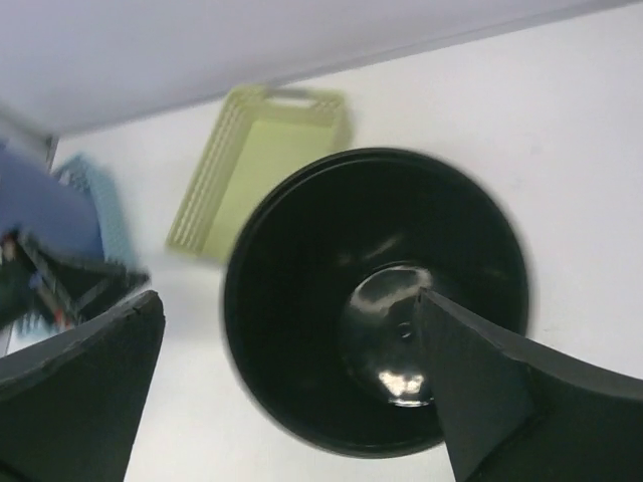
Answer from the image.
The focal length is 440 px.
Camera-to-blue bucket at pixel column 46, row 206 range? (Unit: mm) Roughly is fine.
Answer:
It's roughly 580 millimetres from the lens.
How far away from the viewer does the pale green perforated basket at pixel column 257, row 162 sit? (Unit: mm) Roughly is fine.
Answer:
Roughly 724 millimetres from the viewpoint.
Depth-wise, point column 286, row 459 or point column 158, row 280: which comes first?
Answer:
Point column 286, row 459 is closest.
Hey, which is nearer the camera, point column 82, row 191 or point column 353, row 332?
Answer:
That would be point column 353, row 332.
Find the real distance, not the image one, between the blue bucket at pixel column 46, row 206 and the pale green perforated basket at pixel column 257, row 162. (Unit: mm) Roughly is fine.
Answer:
325 millimetres or so.
